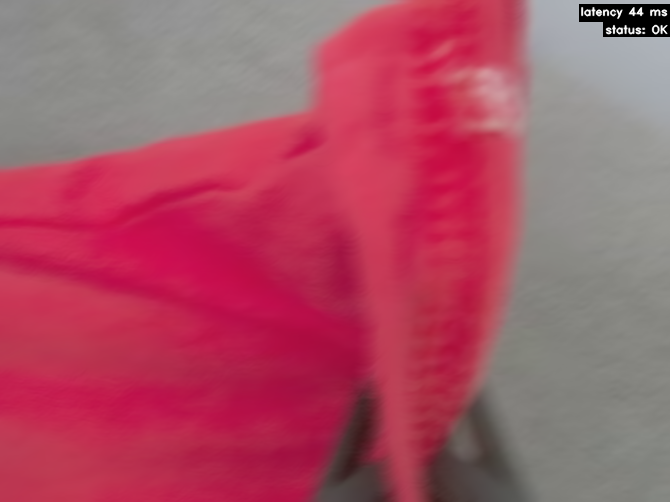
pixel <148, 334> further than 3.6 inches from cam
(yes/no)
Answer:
Yes
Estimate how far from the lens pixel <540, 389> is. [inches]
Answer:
It's 8.8 inches away.
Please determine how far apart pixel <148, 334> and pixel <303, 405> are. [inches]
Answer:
Best guess: 2.1 inches.
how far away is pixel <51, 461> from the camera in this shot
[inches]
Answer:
It's about 8.4 inches away.
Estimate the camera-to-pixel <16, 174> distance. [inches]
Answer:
Depth: 9.5 inches.
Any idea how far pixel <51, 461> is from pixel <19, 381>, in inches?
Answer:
Roughly 1.0 inches.
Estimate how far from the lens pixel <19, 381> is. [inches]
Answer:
About 8.8 inches from the camera.
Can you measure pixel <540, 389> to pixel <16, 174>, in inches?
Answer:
Approximately 7.2 inches.
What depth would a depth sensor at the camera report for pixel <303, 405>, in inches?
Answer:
Somewhere near 8.4 inches.
